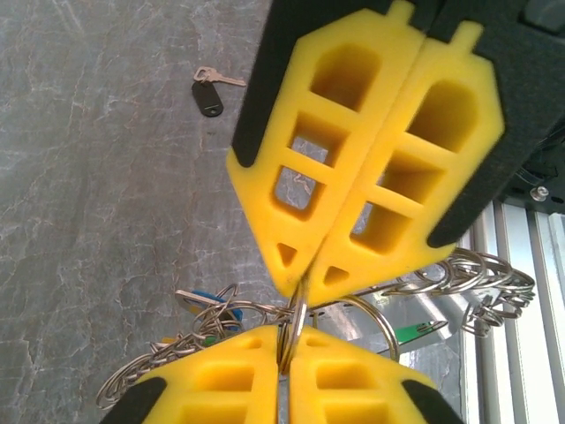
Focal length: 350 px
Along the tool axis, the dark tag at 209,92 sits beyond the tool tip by 28.9 centimeters.
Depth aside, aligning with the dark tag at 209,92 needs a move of 7.3 centimeters to the left and 3.0 centimeters up.
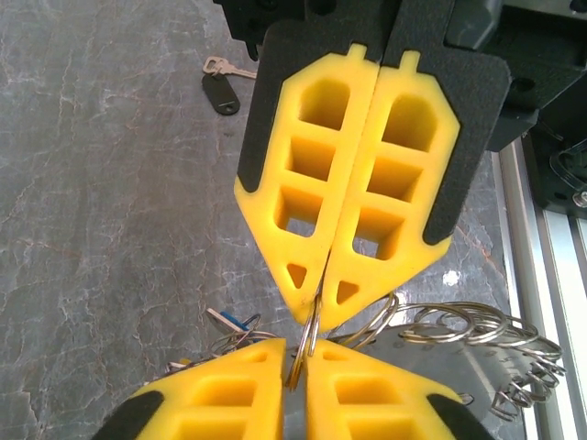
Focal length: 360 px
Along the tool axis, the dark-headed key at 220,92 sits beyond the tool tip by 25.5 centimeters.
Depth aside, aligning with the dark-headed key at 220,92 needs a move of 6.4 centimeters to the left and 3.7 centimeters up.
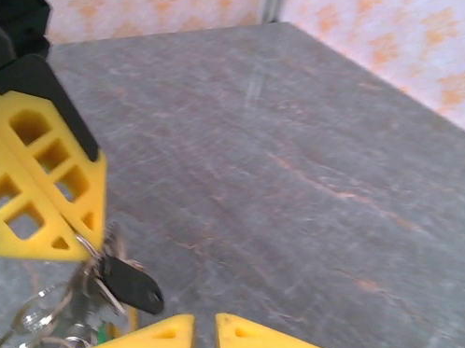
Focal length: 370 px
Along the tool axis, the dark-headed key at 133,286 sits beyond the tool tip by 5.6 centimeters.
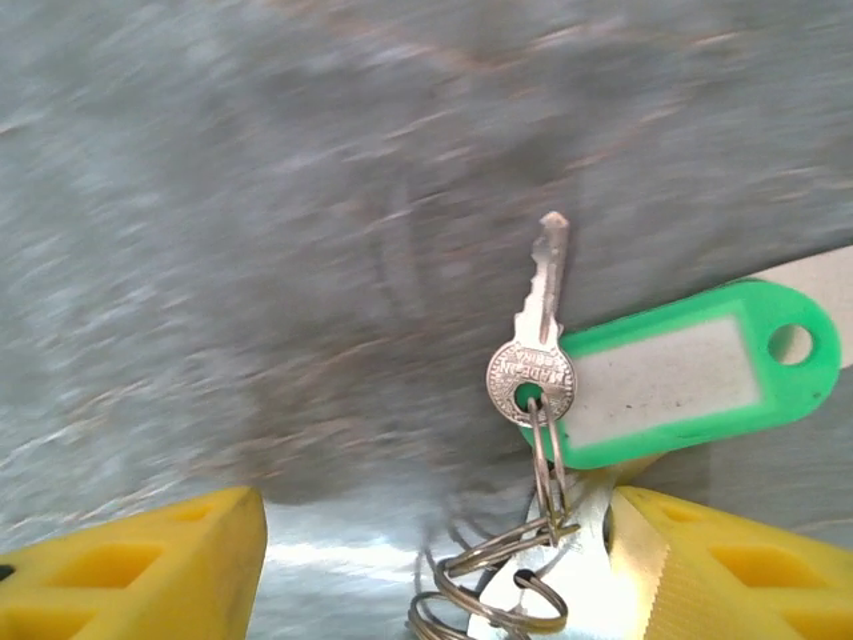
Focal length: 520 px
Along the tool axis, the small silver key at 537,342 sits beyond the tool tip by 0.8 centimeters.
